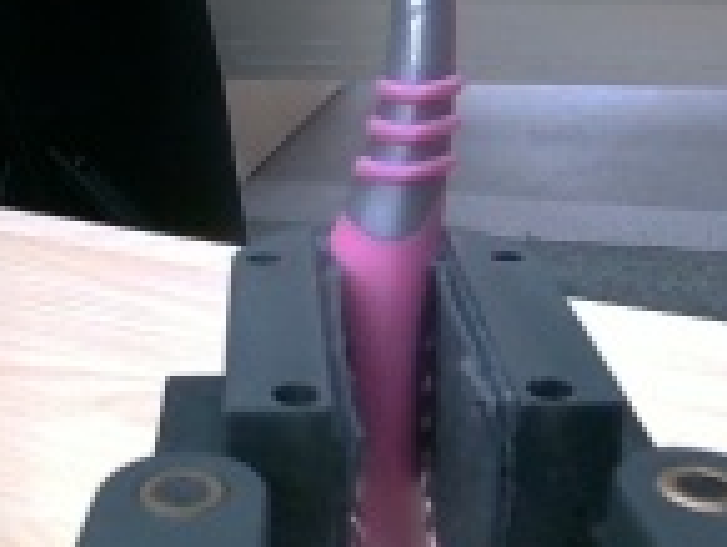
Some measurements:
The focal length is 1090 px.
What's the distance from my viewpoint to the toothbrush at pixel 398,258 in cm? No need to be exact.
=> 10 centimetres.
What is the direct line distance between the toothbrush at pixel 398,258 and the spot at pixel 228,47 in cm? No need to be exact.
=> 164 centimetres.
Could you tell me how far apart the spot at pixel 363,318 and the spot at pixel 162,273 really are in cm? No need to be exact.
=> 40 centimetres.
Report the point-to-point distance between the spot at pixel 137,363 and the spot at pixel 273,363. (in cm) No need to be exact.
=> 37 centimetres.
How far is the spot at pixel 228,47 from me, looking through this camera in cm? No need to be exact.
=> 169 centimetres.
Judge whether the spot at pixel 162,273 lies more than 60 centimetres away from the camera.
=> No.
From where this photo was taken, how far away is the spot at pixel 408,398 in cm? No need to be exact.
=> 11 centimetres.
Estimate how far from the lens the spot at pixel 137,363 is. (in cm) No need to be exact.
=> 44 centimetres.
